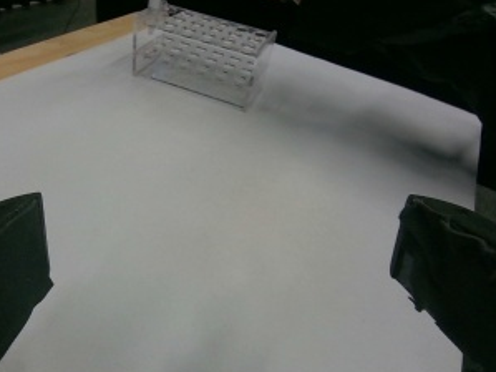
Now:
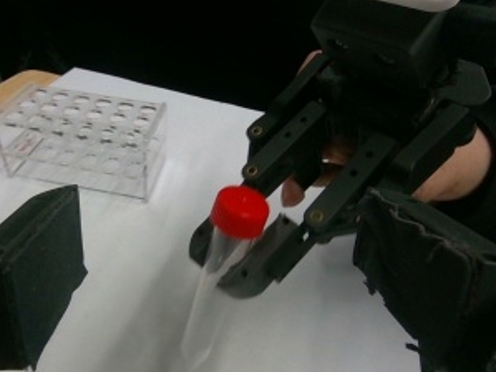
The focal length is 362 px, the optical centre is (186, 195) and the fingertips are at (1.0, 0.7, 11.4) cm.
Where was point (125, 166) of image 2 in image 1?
[234, 76]
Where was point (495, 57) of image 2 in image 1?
out of view
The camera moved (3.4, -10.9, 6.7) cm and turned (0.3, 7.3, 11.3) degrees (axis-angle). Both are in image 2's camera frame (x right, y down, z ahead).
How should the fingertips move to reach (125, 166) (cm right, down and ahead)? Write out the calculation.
In image 1: (234, 76)
Lens distortion: small
With the camera's turn undone = (234, 76) rotated by (-0.3, -7.3, -11.3) degrees = (164, 76)
Disparity in y = 76 − 166 = -90 px
Pixels from centre = 76 − 195 = -119 px
Depth = (focal length × move down − pixels from centre × move ahead) / disparity = (362 × (-10.9) − (-119) × 6.7) / (-90) = (-3945.8 − (-797.3)) / (-90) = -3148.5 / (-90) = 35.0 cm
Right of the camera = (x − centre x) × depth / focal length = (125 − 186) × 35.0 / 362 = -5.9 cm
Down from the camera = (y − centre y) × depth / focal length = (166 − 195) × 35.0 / 362 = -2.8 cm
Offset = (right, down, depth) − fingertips = (-5.9, -2.8, 35.0) − (1.0, 0.7, 11.4) = (-6.9, -3.5, 23.6) cm
Would closing now pinch that exact spot? no
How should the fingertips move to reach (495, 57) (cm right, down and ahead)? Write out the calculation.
In image 1: out of view, so can't triangulate
Depth by eye ≈ 13.0 cm
Right of the camera = (x − centre x) × depth / focal length = (495 − 186) × 13.0 / 362 = 11.1 cm
Down from the camera = (y − centre y) × depth / focal length = (57 − 195) × 13.0 / 362 = -5.0 cm
Offset = (right, down, depth) − fingertips = (11.1, -5.0, 13.0) − (1.0, 0.7, 11.4) = (10.1, -5.7, 1.6) cm
Would closing now pinch that exact spot? no
